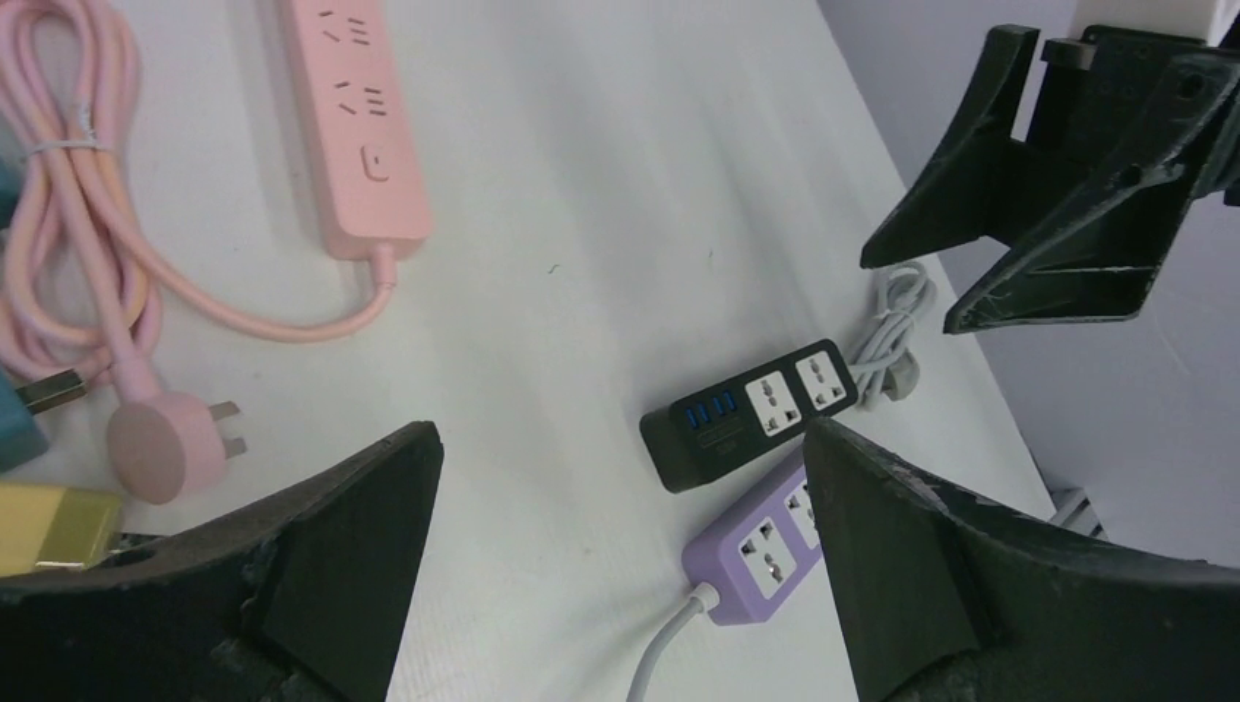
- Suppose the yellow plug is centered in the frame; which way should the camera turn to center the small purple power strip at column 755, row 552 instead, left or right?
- right
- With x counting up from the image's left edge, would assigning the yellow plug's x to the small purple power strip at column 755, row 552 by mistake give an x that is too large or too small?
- too small
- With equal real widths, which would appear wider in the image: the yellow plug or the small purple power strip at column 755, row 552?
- the yellow plug
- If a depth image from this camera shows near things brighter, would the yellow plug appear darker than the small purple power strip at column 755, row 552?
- no
